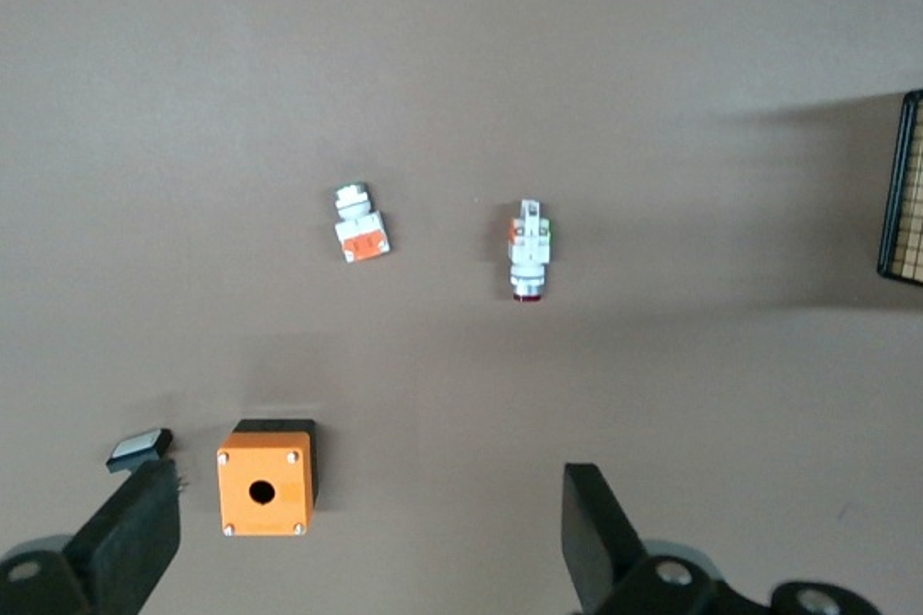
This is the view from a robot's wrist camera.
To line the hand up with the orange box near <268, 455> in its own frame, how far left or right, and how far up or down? Move the gripper 10.7 cm to the left and 13.6 cm down.
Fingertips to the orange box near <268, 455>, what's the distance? Distance is 39.9 cm.
